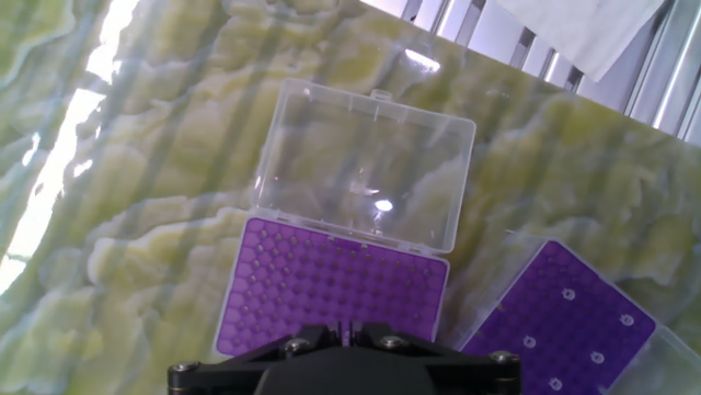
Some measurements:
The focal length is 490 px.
So how much further back is the spot at <191, 190> than the spot at <616, 289>, then, in mm? Roughly is fine. Just the number.
44
How much distance separates the camera from the spot at <19, 63>, in mm? Roughly is fine. Just the number.
329
Estimate the real-world distance between the spot at <19, 63> and the spot at <191, 190>. (Unit: mm) Roughly is fine. Just the number.
142
Compute the depth of the spot at <546, 105> in camera coordinates. (Unit: mm) Roughly is fine. Just the number.
333
From where this photo was taken, how far away is the spot at <443, 233>, in mm? Roughly is fine. Just the number.
330
